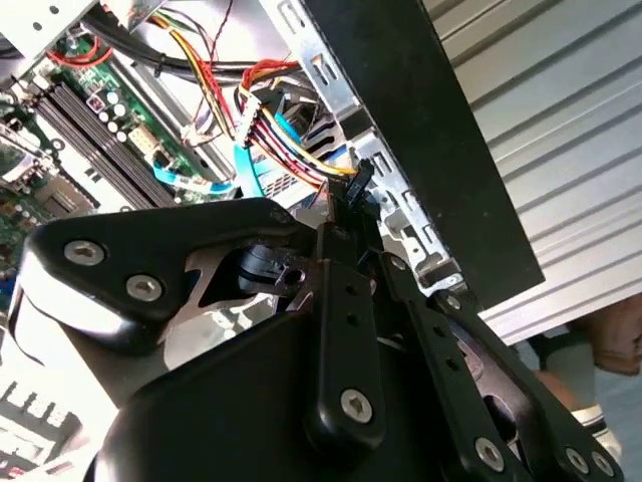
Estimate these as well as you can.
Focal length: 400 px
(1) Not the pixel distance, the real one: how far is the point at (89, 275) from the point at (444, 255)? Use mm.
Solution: 172 millimeters
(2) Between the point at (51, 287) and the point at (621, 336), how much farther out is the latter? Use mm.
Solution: 618 millimeters
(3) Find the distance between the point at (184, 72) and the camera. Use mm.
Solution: 259 millimeters
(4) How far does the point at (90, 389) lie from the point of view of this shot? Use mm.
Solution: 64 millimeters
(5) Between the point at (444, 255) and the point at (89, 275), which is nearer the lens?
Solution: the point at (89, 275)
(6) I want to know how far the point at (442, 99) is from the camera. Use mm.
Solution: 156 millimeters
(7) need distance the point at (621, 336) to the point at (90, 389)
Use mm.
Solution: 850 millimeters
